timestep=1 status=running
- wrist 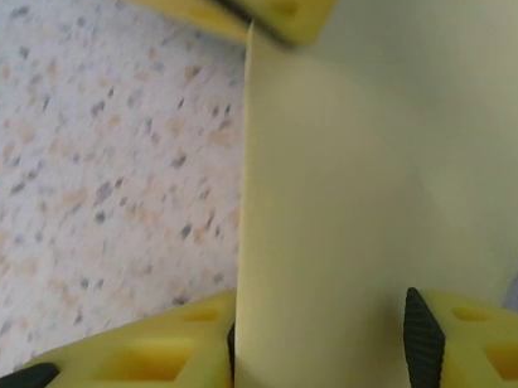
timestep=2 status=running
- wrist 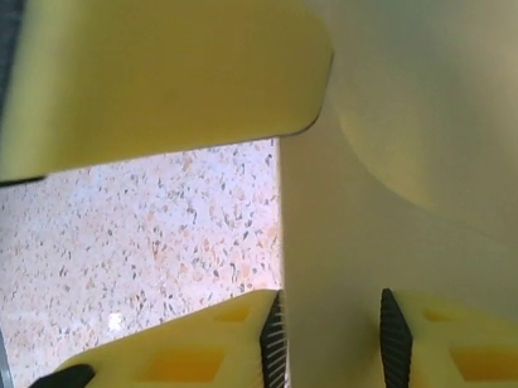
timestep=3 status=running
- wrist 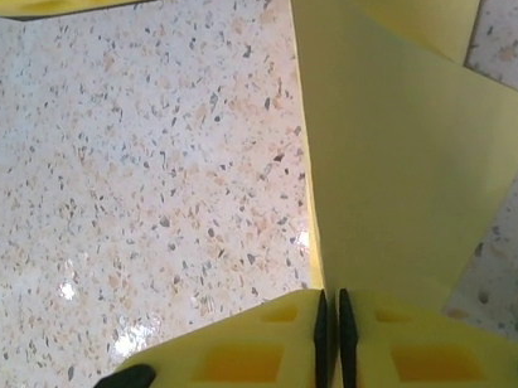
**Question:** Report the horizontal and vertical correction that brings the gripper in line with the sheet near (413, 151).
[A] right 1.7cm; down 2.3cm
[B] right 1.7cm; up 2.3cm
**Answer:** [B]

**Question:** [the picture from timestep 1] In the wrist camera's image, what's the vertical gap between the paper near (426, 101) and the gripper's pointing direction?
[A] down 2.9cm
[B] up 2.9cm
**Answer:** [B]

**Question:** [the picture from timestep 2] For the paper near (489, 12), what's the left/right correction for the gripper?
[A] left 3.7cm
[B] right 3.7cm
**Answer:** [B]

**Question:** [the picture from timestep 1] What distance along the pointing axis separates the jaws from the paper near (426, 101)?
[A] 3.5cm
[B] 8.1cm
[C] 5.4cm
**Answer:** [A]

